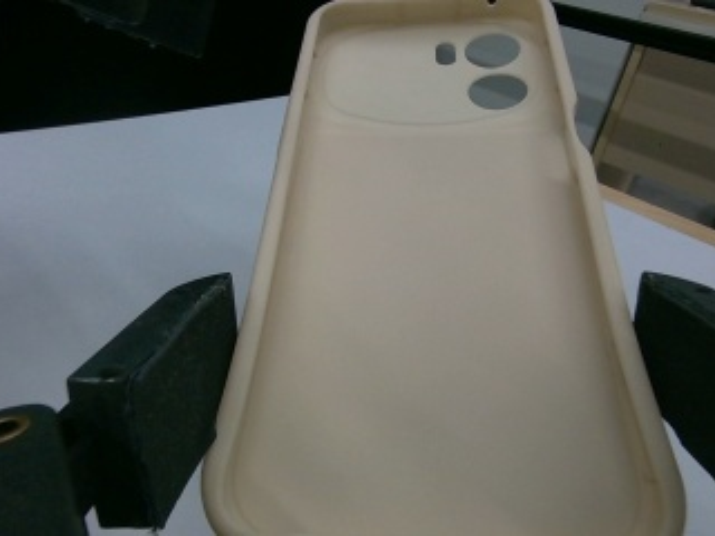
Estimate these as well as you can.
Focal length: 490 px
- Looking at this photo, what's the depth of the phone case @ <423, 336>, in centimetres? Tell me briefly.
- The depth of the phone case @ <423, 336> is 9.5 centimetres.
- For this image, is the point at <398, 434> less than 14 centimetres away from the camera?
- yep
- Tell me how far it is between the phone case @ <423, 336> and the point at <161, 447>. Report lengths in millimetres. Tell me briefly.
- A string stretched from the phone case @ <423, 336> to the point at <161, 447> would measure 50 millimetres.
